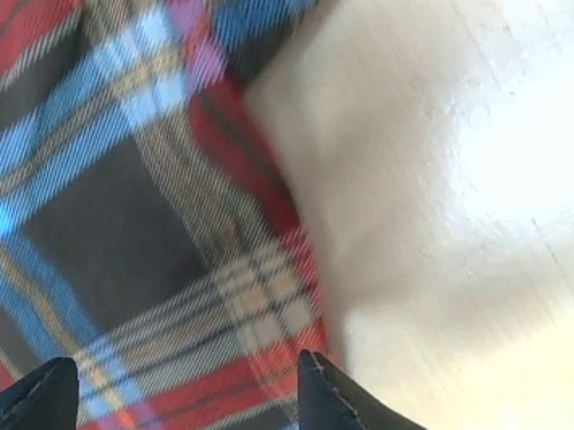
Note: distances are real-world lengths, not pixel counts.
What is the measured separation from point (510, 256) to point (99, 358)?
0.112 m

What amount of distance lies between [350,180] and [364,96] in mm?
19

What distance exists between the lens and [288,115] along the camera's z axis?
15.2cm

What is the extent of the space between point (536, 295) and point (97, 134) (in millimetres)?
111

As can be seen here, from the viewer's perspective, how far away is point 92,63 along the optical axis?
0.147m

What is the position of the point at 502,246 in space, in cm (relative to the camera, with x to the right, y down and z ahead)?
(5.0, 0.8, 15.6)

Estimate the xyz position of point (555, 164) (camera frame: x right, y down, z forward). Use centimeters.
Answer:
(5.8, -1.1, 14.8)

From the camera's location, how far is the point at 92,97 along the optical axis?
0.491ft

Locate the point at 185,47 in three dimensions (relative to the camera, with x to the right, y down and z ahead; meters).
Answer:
(-0.022, -0.036, 0.142)

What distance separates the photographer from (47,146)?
0.505 feet

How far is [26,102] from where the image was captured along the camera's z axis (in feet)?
0.490

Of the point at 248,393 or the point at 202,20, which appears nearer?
the point at 202,20

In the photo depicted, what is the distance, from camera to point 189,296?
0.545ft

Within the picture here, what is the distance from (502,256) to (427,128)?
35mm

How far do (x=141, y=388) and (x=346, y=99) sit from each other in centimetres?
9.8

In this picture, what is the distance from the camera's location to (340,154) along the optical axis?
15.3 cm

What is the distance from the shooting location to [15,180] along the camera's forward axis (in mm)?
158

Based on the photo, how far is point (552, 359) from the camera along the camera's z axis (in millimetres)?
164

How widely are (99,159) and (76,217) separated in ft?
0.057
